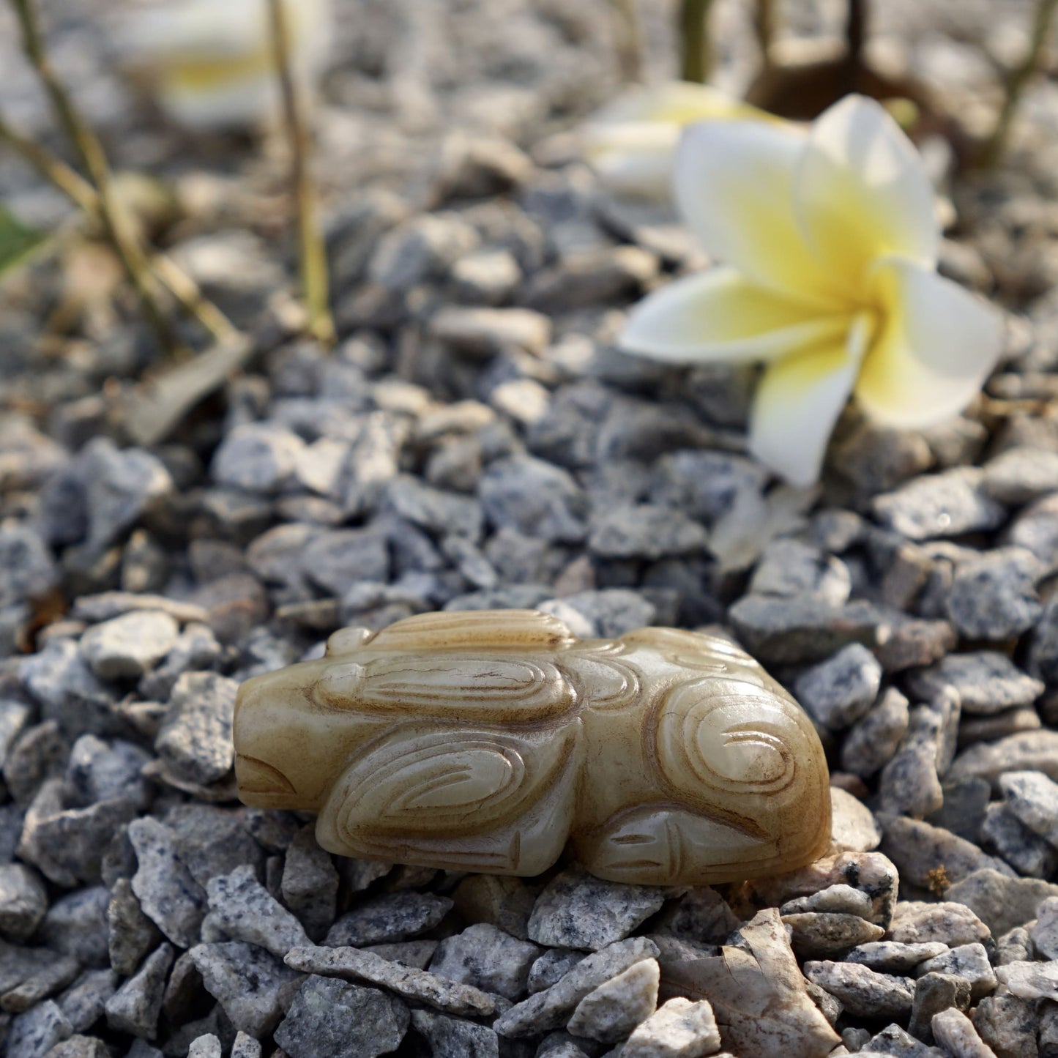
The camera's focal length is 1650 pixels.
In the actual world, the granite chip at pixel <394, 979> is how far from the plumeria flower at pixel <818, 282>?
Best guess: 13.3 centimeters.

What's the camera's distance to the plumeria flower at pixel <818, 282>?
Roughly 27.1 centimeters.

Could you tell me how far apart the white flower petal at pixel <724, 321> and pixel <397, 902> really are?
Around 11.5 centimeters, point to point.

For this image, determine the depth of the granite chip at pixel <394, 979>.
I'd estimate 20.6 centimeters.

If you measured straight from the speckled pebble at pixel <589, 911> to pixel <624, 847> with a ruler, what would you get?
Looks like 1.0 centimeters.

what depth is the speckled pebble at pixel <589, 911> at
Looks like 21.1 centimeters.

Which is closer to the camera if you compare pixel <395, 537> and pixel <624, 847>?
Pixel <624, 847> is nearer the lens.

